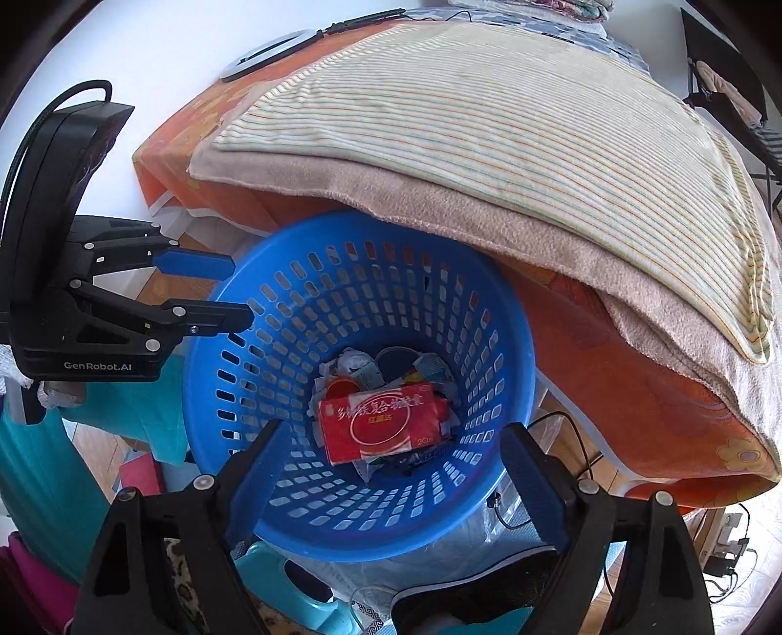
**Question:** What does the red carton at (384, 422) measure across? [millimeters]
**Answer:** around 74 mm

**Question:** what is distance of the red carton at (384, 422) to the camera
[millimeters]
**Answer:** around 325 mm

